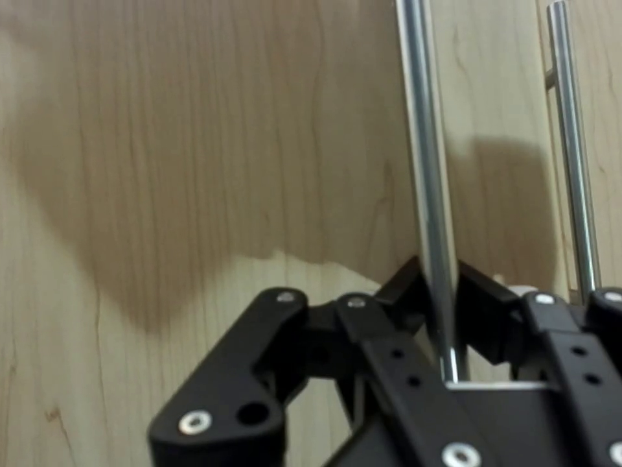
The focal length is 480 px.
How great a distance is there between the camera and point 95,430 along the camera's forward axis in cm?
25.6

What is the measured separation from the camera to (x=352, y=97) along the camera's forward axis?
268 mm

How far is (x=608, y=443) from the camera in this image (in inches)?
2.72

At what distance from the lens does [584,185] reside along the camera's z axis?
23.4 centimetres

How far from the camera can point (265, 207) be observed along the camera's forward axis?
10.39 inches

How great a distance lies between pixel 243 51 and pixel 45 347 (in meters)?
0.190

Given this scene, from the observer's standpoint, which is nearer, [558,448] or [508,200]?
[558,448]

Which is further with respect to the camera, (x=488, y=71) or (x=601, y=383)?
(x=488, y=71)

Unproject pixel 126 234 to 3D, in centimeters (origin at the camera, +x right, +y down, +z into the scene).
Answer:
(-9.8, 0.1, 26.2)

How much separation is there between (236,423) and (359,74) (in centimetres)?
22.7

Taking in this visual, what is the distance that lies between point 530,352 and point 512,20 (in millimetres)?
230

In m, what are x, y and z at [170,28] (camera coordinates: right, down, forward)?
(-0.077, -0.113, 0.269)

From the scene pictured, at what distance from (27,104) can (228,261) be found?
0.447ft

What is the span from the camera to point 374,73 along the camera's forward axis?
0.884 ft

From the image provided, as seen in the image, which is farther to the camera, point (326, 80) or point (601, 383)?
point (326, 80)

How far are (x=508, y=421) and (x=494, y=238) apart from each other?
0.631ft

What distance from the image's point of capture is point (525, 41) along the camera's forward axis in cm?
26.8

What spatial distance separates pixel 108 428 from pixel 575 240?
261 millimetres

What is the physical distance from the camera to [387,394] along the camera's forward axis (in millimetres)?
83

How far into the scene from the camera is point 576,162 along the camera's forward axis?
23.4cm

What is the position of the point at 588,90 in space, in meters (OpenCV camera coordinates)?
(0.162, -0.084, 0.267)
